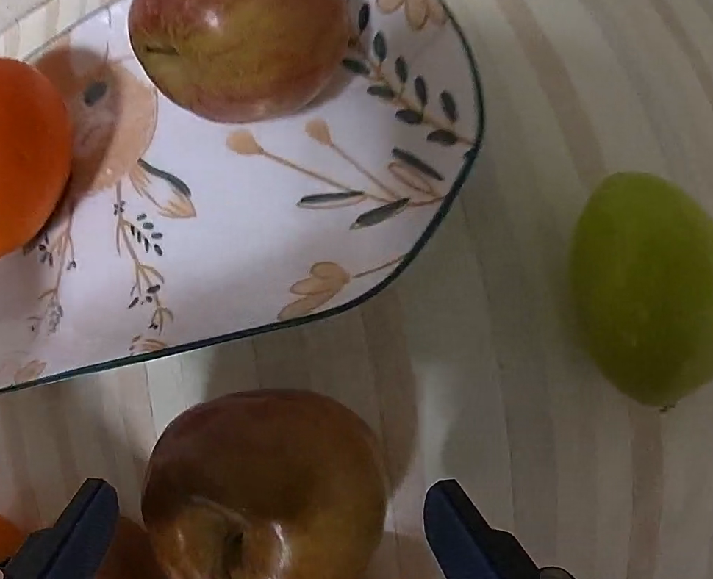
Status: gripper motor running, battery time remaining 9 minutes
**Question:** Does the loose apple @ x=264, y=511 sit beyond the 4 cm mark from the camera? Return a boolean.
**Answer:** True

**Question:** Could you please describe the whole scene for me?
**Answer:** A white plate with a floral pattern and a dark rim holds a reddish apple and a round orange fruit. On the pale striped surface around it are another reddish apple, a green oval fruit and part of something orange at the lower left corner. Two dark gripper fingers reach in from the bottom edge, on either side of the lower apple.

**Question:** Distance between the spot at pixel x=267, y=129 and the loose apple @ x=264, y=511 please
**Answer:** ~12.4 cm.

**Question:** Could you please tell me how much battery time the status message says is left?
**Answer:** 9 minutes

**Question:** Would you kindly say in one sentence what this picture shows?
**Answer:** The picture shows a gripper's view of fruit on and around a floral plate on a light striped surface.

